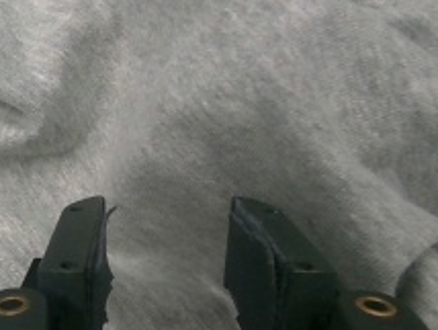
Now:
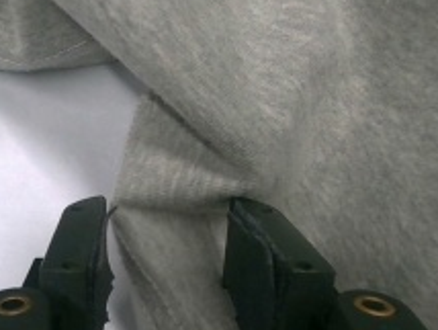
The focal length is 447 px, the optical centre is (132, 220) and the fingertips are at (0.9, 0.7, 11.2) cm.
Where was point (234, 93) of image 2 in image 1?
[10, 69]
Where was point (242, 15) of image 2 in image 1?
[24, 9]
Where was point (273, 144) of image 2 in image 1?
[46, 102]
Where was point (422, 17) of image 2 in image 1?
out of view
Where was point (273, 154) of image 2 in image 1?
[48, 110]
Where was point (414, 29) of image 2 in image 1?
out of view
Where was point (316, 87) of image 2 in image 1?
[83, 52]
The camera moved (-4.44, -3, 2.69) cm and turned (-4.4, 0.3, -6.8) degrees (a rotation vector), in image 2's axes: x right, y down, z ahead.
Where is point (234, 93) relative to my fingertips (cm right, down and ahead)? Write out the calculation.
In image 1: (10, 69)
Lens distortion: small
With the camera's turn undone = (10, 69) rotated by (4.4, -0.3, 6.8) degrees = (25, 15)
Disparity in x = 25 - 234 = -209 px
Pixels from centre = 25 - 132 = -107 px
Depth = (focal length * move right - pixels from centre * move ahead) / disparity = (447 * (-4.44) - (-107) * 2.69) / (-209) = (-1984.68 - (-287.83)) / (-209) = -1696.85 / (-209) = 8.1 cm
Right of the camera = (x - centre x) * depth / focal length = (234 - 132) * 8.1 / 447 = 1.8 cm
Down from the camera = (y - centre y) * depth / focal length = (93 - 220) * 8.1 / 447 = -2.3 cm
Offset = (right, down, depth) - fingertips = (1.8, -2.3, 8.1) - (0.9, 0.7, 11.2) = (0.9, -3.0, -3.1) cm
Is that point where the fingertips would close? no
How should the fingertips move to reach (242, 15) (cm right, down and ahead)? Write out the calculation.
In image 1: (24, 9)
Lens distortion: small
With the camera's turn undone = (24, 9) rotated by (4.4, -0.3, 6.8) degrees = (46, -47)
Disparity in x = 46 - 242 = -196 px
Pixels from centre = 46 - 132 = -86 px
Depth = (focal length * move right - pixels from centre * move ahead) / disparity = (447 * (-4.44) - (-86) * 2.69) / (-196) = (-1984.68 - (-231.34)) / (-196) = -1753.34 / (-196) = 8.9 cm
Right of the camera = (x - centre x) * depth / focal length = (242 - 132) * 8.9 / 447 = 2.2 cm
Down from the camera = (y - centre y) * depth / focal length = (15 - 220) * 8.9 / 447 = -4.1 cm
Offset = (right, down, depth) - fingertips = (2.2, -4.1, 8.9) - (0.9, 0.7, 11.2) = (1.3, -4.8, -2.3) cm
Is that point where the fingertips would close? no
